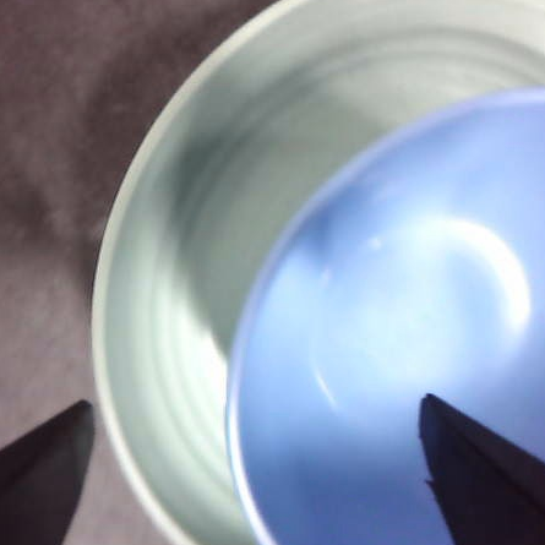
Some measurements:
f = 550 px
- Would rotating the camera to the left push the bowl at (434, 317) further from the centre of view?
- Yes
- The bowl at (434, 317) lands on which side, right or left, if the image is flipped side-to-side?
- Left
